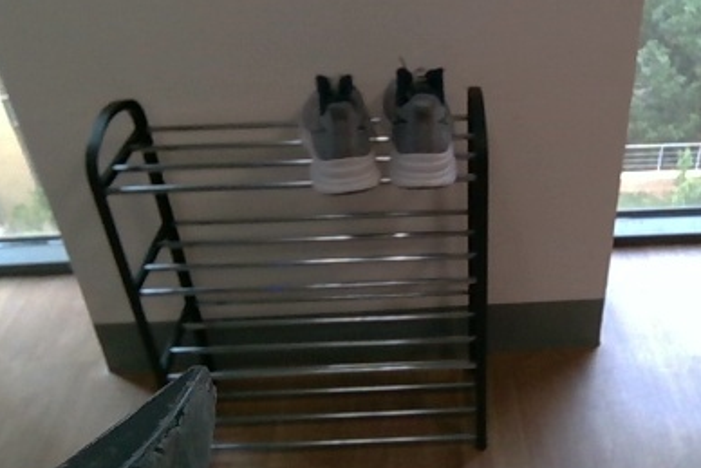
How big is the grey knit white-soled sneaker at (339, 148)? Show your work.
Physical size: about 13.3 cm
Edge pixels: (328, 78), (346, 192)
Size in the image = sqrt((346 - 328)^2 + (192 - 78)^2) = 115 px
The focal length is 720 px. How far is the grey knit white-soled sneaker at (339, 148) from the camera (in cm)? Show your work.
Distance from the camera = focal length * physical size / size in the image = 720 * 13.3 / 115 = 83.3 cm
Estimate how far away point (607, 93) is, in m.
0.945
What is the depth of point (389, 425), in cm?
110.9
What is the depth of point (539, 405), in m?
1.142
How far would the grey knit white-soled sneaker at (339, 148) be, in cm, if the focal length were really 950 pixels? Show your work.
Distance from the camera = focal length * physical size / size in the image = 950 * 13.3 / 115 = 109.9 cm
